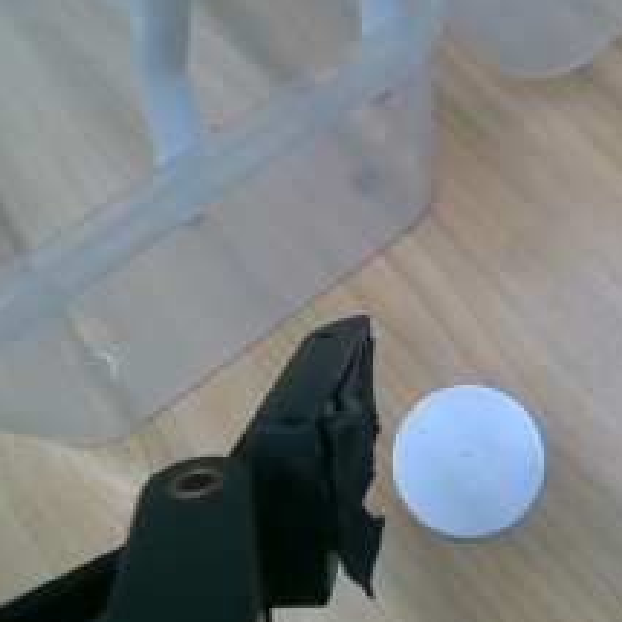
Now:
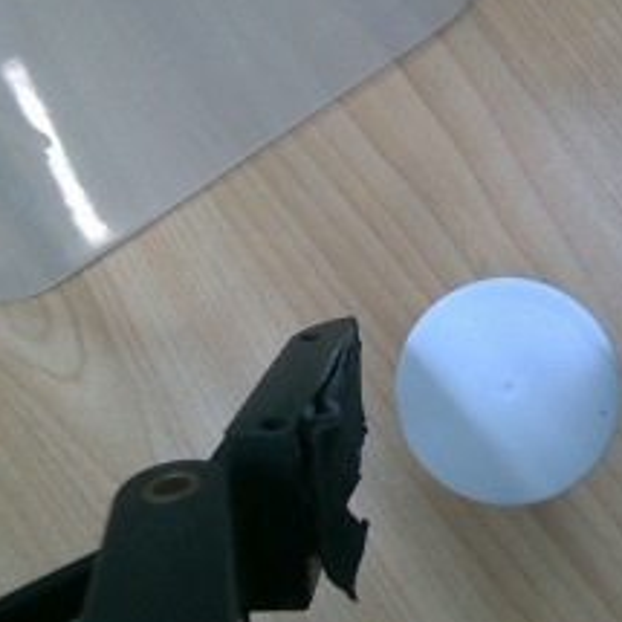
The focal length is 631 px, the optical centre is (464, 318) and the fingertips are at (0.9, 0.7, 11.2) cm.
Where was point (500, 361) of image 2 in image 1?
[462, 437]
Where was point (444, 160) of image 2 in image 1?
[417, 315]
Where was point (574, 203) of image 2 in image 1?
[514, 338]
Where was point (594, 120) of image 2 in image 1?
[523, 278]
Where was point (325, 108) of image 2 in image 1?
[330, 287]
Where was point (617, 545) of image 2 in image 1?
[575, 595]
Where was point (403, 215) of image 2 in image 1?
[390, 357]
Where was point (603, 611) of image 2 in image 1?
out of view
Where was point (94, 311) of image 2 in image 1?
[162, 446]
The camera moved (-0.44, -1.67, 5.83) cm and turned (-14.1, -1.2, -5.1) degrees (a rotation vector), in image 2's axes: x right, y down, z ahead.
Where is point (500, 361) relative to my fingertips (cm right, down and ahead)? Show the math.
In image 1: (462, 437)
Lens distortion: small
With the camera's turn undone = (462, 437) rotated by (14.1, 1.2, 5.1) degrees = (472, 280)
Parallax in y = 280 - 361 = -81 px
Pixels from centre = 280 - 318 = -38 px
Depth = (focal length * move down - pixels from centre * move ahead) / parallax = (631 * (-1.67) - (-38) * 5.83) / (-81) = (-1053.77 - (-221.54)) / (-81) = -832.23 / (-81) = 10.3 cm
Right of the camera = (x - centre x) * depth / focal length = (500 - 464) * 10.3 / 631 = 0.6 cm
Down from the camera = (y - centre y) * depth / focal length = (361 - 318) * 10.3 / 631 = 0.7 cm
From the fingertips = (right, down, depth) - fingertips = (0.6, 0.7, 10.3) - (0.9, 0.7, 11.2) = (-0.3, 0.0, -0.9) cm
If I closed now, would that point be between the fingertips? yes
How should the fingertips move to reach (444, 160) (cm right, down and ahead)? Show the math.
In image 1: (417, 315)
Lens distortion: small
With the camera's turn undone = (417, 315) rotated by (14.1, 1.2, 5.1) degrees = (437, 153)
Parallax in x = 437 - 444 = -7 px, too small to triangulate
Depth ~ 16.7 cm
Right of the camera = (x - centre x) * depth / focal length = (444 - 464) * 16.7 / 631 = -0.5 cm
Down from the camera = (y - centre y) * depth / focal length = (160 - 318) * 16.7 / 631 = -4.2 cm
From the fingertips = (right, down, depth) - fingertips = (-0.5, -4.2, 16.7) - (0.9, 0.7, 11.2) = (-1.4, -4.9, 5.5) cm
If I closed now, would that point be between the fingertips? no
